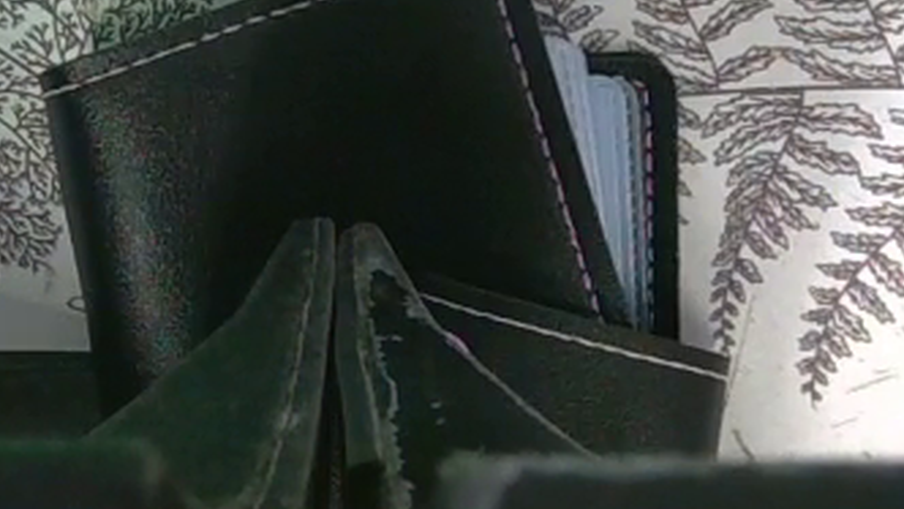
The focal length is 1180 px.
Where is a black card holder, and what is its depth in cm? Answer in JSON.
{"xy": [352, 104], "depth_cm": 14.9}
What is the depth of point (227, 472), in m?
0.07
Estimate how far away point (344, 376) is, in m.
0.10
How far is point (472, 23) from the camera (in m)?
0.15
